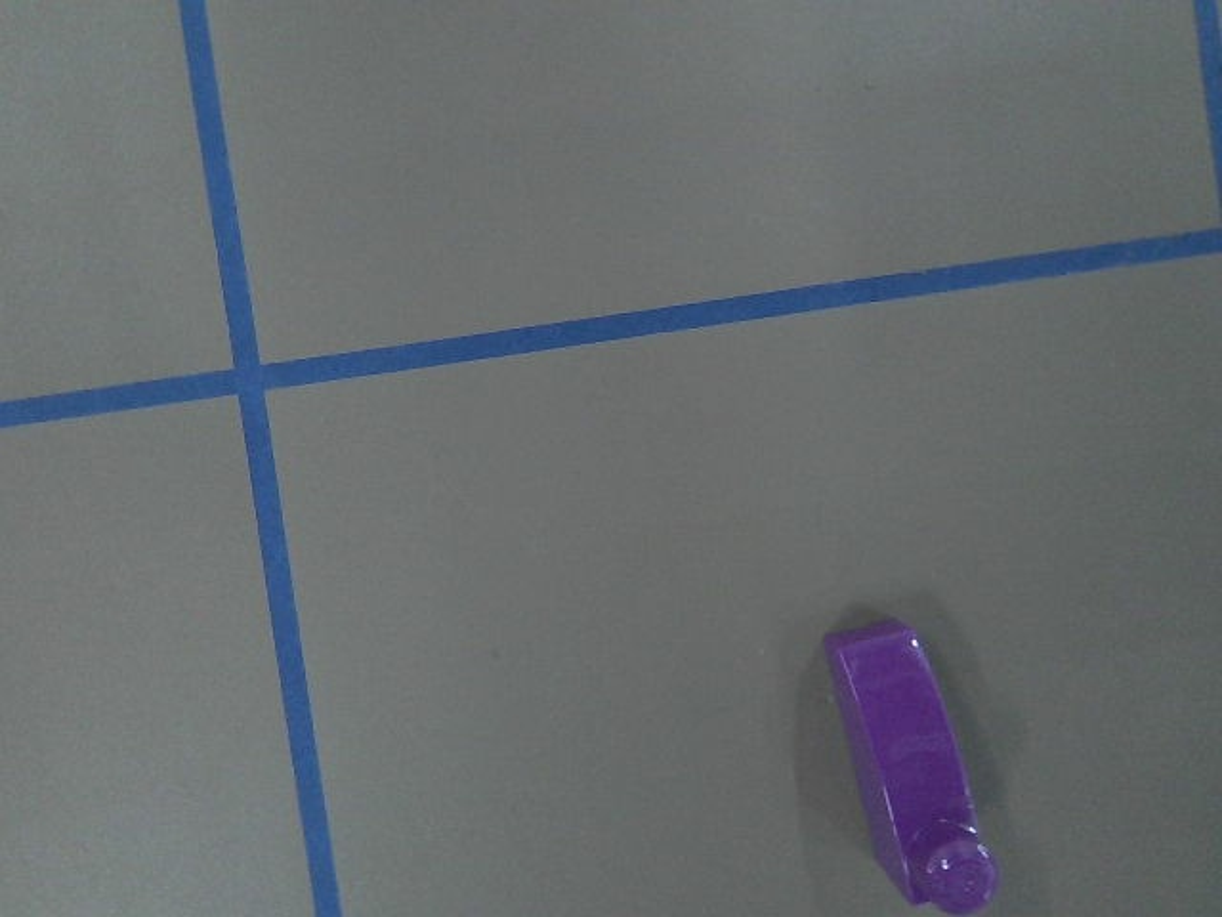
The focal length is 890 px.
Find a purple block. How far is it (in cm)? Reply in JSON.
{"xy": [930, 851], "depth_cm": 32.3}
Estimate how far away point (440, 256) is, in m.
0.347
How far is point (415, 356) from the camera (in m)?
0.347
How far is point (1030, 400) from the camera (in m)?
0.363
